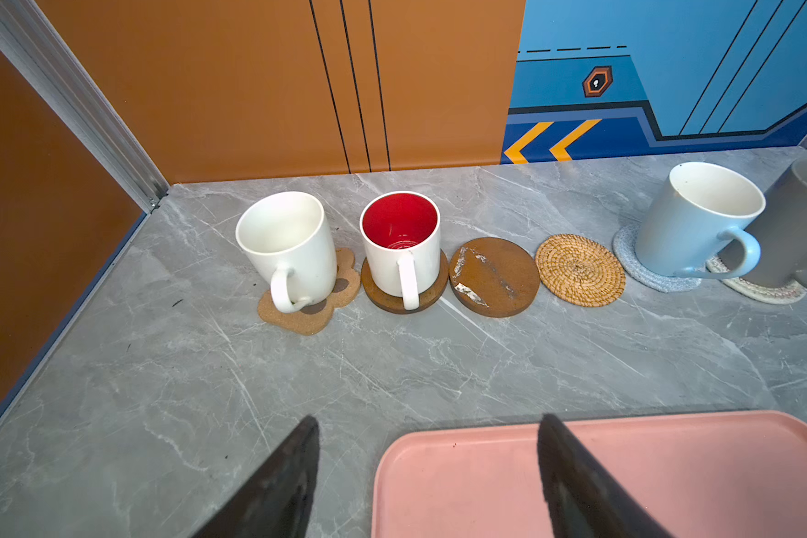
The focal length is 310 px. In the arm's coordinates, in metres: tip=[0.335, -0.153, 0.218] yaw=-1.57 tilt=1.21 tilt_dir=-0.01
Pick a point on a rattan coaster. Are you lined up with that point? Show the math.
Rattan coaster: at (579, 269)
Going straight down, the gripper lands at: (423, 512)
Error right in the picture ~ 0.195 m
Error up in the picture ~ 0.222 m
Picture right, in the arm's axes = (cos(yaw), sin(yaw)) = (cos(-1.57), sin(-1.57)) = (0.001, -1.000)
Picture up, in the arm's axes = (-sin(yaw), cos(yaw)) = (1.000, 0.001)
Move = error right * picture right + error up * picture up = 0.195 * (0.001, -1.000) + 0.222 * (1.000, 0.001) = (0.222, -0.195) m
New position = tip + move = (0.335, -0.153) + (0.222, -0.195) = (0.557, -0.348) m
Distance to move = sqrt(0.222**2 + (-0.195)**2) = 0.295 m
Lined up (within 0.02 m)? 0.295 >= 0.02, so no
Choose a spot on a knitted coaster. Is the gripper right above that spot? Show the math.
Knitted coaster: at (638, 266)
Going straight down, the gripper lands at: (423, 512)
Error right in the picture ~ 0.269 m
Error up in the picture ~ 0.223 m
Picture right, in the arm's axes = (cos(yaw), sin(yaw)) = (cos(-1.57), sin(-1.57)) = (0.001, -1.000)
Picture up, in the arm's axes = (-sin(yaw), cos(yaw)) = (1.000, 0.001)
Move = error right * picture right + error up * picture up = 0.269 * (0.001, -1.000) + 0.223 * (1.000, 0.001) = (0.223, -0.269) m
New position = tip + move = (0.335, -0.153) + (0.223, -0.269) = (0.558, -0.422) m
Distance to move = sqrt(0.223**2 + (-0.269)**2) = 0.349 m
Lined up (within 0.02 m)? 0.349 >= 0.02, so no
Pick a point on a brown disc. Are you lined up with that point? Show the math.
Brown disc: at (381, 292)
Going straight down, the gripper lands at: (423, 512)
Error right in the picture ~ -0.050 m
Error up in the picture ~ 0.191 m
Picture right, in the arm's axes = (cos(yaw), sin(yaw)) = (cos(-1.57), sin(-1.57)) = (0.001, -1.000)
Picture up, in the arm's axes = (-sin(yaw), cos(yaw)) = (1.000, 0.001)
Move = error right * picture right + error up * picture up = -0.050 * (0.001, -1.000) + 0.191 * (1.000, 0.001) = (0.191, 0.050) m
New position = tip + move = (0.335, -0.153) + (0.191, 0.050) = (0.526, -0.103) m
Distance to move = sqrt(0.191**2 + 0.050**2) = 0.197 m
Lined up (within 0.02 m)? 0.197 >= 0.02, so no
